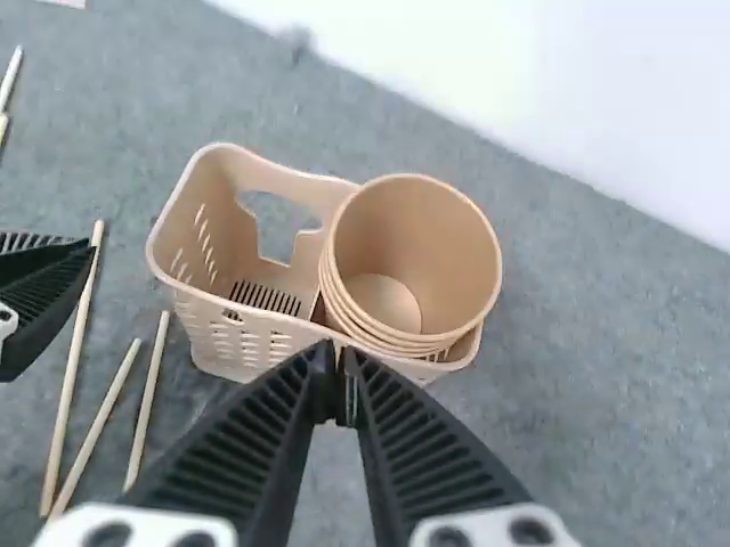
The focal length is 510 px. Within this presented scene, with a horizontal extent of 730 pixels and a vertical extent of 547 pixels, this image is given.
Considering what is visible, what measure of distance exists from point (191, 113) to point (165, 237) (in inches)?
10.02

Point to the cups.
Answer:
(412, 262)

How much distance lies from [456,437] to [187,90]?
44.8cm

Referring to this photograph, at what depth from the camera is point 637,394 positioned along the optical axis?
1.353 feet

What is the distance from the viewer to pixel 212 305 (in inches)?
9.09

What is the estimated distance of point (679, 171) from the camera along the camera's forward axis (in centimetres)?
45.2

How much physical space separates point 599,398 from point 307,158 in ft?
1.021

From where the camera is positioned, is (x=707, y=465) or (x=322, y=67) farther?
(x=322, y=67)

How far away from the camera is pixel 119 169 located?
0.411 m

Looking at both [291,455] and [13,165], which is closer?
[291,455]

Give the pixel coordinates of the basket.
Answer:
(216,318)

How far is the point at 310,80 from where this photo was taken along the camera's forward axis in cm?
49.2

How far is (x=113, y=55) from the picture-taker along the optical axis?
0.459 m

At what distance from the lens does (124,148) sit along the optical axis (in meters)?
0.420

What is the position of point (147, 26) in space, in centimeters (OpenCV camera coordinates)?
(-21.3, -23.0, 48.1)

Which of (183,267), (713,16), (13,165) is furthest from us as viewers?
(13,165)

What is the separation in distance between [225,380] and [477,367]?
7.31 inches

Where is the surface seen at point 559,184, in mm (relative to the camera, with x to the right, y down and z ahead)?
(175, -86, 494)

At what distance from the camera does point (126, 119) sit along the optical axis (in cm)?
43.2
